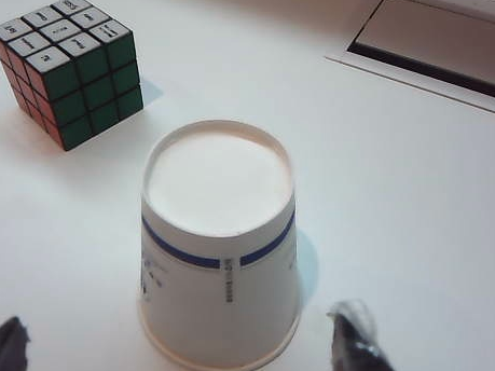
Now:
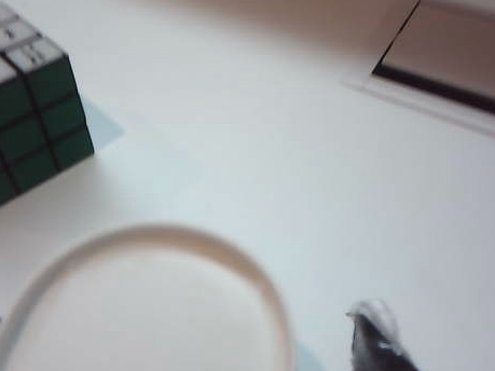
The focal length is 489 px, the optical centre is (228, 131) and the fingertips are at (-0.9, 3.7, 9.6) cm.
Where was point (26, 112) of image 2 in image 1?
[104, 72]
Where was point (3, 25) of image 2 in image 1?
[83, 11]
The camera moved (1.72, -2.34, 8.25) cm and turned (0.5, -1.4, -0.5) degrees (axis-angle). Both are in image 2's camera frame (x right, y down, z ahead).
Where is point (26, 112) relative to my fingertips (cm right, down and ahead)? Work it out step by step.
Match in image 1: (104, 72)
Lens distortion: small
Without the rotation = (104, 72) rotated by (-0.5, 1.4, 0.5) degrees = (117, 76)
Parallax in x = 117 - 26 = 91 px
Pixels from centre = 117 - 228 = -111 px
Depth = (focal length · move right - pixels from centre · move ahead) / parallax = (489 · 1.72 - (-111) · 8.25) / 91 = (841.08 - (-915.75)) / 91 = 1756.83 / 91 = 19.3 cm
Right of the camera = (x - centre x) · depth / focal length = (26 - 228) · 19.3 / 489 = -8.0 cm
Down from the camera = (y - centre y) · depth / focal length = (112 - 131) · 19.3 / 489 = -0.7 cm
Offset = (right, down, depth) - fingertips = (-8.0, -0.7, 19.3) - (-0.9, 3.7, 9.6) = (-7.1, -4.4, 9.7) cm
Between the fingers? no
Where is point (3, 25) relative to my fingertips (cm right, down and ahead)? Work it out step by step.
Match in image 1: (83, 11)
Lens distortion: small
Without the rotation = (83, 11) rotated by (-0.5, 1.4, 0.5) degrees = (97, 15)
Parallax in x = 97 - 3 = 94 px
Pixels from centre = 97 - 228 = -131 px
Depth = (focal length · move right - pixels from centre · move ahead) / parallax = (489 · 1.72 - (-131) · 8.25) / 94 = (841.08 - (-1080.75)) / 94 = 1921.83 / 94 = 20.4 cm
Right of the camera = (x - centre x) · depth / focal length = (3 - 228) · 20.4 / 489 = -9.4 cm
Down from the camera = (y - centre y) · depth / focal length = (25 - 131) · 20.4 / 489 = -4.4 cm
Offset = (right, down, depth) - fingertips = (-9.4, -4.4, 20.4) - (-0.9, 3.7, 9.6) = (-8.5, -8.1, 10.8) cm
Between the fingers? no
